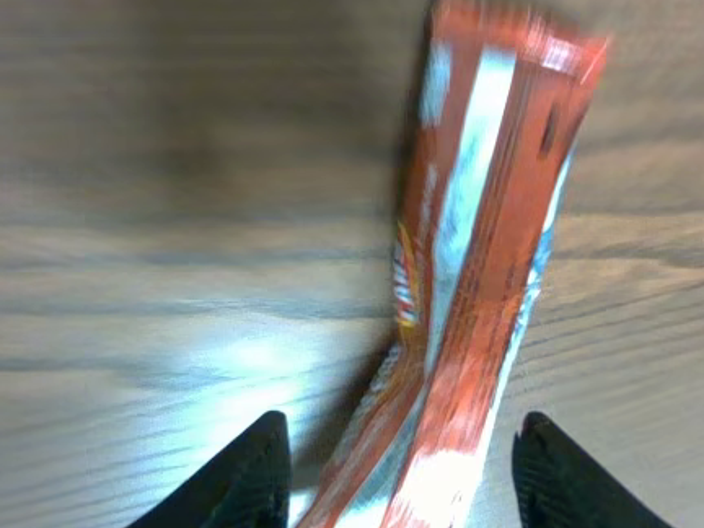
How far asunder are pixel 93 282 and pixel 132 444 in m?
0.047

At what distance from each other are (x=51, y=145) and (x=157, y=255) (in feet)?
0.122

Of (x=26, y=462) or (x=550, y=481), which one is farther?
(x=26, y=462)

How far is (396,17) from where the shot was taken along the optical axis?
15.0 cm

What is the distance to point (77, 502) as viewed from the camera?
0.514ft

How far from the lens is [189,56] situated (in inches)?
5.62

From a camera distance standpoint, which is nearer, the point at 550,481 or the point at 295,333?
the point at 550,481

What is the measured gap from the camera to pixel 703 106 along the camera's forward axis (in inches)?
6.83

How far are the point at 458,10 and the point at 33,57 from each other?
4.47 inches

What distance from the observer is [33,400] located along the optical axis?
15.0cm

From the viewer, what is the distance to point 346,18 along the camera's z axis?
0.148m

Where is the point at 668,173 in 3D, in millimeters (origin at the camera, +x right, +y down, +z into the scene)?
(112, -32, 175)

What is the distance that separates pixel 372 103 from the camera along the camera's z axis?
0.503 feet

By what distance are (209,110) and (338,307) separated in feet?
0.217

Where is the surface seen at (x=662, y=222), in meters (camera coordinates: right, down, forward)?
(0.110, -0.015, 0.178)

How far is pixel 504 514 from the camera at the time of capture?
7.26 inches

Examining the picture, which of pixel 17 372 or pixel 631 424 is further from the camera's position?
pixel 631 424
